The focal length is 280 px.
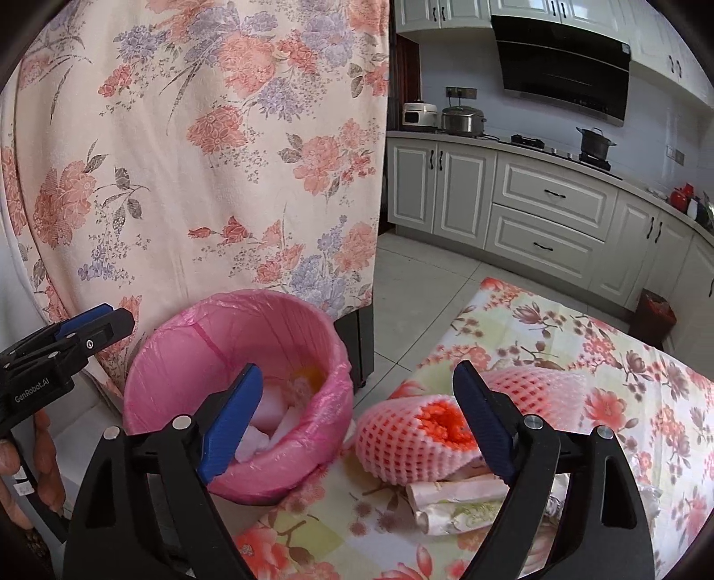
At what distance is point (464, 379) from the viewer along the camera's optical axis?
9.8 cm

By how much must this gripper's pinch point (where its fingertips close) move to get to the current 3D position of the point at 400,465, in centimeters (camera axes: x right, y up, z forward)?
(3.1, -9.6, 5.4)

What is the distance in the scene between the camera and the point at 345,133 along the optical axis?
46.4 cm

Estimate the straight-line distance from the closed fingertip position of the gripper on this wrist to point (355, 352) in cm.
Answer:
72.7

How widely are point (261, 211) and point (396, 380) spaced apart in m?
0.84

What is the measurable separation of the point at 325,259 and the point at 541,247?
1.39 metres

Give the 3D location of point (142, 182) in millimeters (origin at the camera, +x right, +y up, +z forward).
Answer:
(-275, 143, 248)

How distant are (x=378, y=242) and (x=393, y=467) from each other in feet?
6.17

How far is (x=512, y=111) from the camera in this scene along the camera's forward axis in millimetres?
1399

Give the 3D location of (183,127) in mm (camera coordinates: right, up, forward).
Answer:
(-231, 221, 257)

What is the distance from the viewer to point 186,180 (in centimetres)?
29.6

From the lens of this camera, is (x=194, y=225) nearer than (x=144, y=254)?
No

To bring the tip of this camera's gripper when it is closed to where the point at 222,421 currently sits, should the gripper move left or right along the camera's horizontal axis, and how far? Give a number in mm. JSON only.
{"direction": "left", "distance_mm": 45}

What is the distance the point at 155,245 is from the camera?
0.968 ft

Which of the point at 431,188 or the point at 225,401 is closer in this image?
the point at 225,401

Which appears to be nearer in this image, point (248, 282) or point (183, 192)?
point (183, 192)

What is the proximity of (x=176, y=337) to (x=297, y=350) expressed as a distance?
0.534 feet

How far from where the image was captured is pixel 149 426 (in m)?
0.20

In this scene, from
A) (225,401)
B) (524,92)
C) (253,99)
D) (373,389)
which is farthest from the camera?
(524,92)

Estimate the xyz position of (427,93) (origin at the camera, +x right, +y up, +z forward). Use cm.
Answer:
(55.7, 163.8, 174.8)

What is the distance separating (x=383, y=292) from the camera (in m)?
1.49

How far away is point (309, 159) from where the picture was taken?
17.19 inches

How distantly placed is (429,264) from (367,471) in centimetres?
159.5

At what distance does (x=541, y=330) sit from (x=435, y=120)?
184.7 cm

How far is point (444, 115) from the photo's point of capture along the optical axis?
142.4 cm

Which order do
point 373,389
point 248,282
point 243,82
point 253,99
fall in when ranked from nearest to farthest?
point 243,82 → point 253,99 → point 248,282 → point 373,389

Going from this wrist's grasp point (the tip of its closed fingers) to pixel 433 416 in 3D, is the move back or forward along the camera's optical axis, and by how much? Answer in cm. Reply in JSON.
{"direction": "forward", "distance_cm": 4.2}
